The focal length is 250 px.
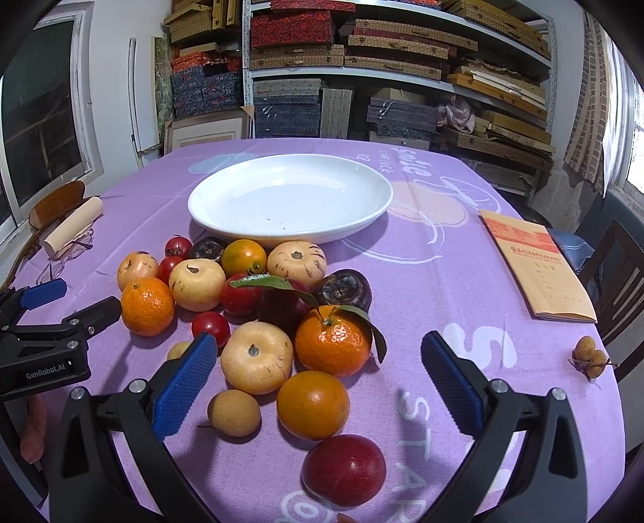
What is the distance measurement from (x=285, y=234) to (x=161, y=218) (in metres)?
0.234

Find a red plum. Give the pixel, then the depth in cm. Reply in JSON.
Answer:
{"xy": [344, 469], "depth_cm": 7.5}

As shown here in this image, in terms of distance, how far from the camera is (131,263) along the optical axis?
176 mm

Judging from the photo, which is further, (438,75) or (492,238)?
(438,75)

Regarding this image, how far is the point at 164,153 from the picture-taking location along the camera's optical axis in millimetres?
1294

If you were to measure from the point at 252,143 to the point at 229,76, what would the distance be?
100.8 cm

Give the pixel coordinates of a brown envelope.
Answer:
(537, 266)

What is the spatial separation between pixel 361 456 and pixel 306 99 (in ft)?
4.884

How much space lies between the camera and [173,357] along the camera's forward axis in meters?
0.126

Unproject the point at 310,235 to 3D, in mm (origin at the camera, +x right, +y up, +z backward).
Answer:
(-7, 25, -206)

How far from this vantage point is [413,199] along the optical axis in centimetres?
35.5

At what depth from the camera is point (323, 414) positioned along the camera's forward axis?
0.328 ft

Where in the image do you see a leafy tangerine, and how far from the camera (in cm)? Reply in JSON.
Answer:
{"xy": [332, 346], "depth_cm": 12.7}

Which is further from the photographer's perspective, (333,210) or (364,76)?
(364,76)

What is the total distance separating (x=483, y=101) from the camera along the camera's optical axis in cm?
93.3

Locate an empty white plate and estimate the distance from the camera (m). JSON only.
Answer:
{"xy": [290, 201], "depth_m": 0.316}

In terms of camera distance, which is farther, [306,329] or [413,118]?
[413,118]

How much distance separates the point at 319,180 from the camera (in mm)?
374

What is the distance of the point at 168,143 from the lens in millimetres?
1267

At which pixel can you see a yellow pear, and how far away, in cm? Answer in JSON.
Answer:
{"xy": [256, 358], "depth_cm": 12.7}

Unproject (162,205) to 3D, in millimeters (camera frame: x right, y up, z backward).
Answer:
(-257, 98, -341)

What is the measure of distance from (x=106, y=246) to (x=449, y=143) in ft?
5.100
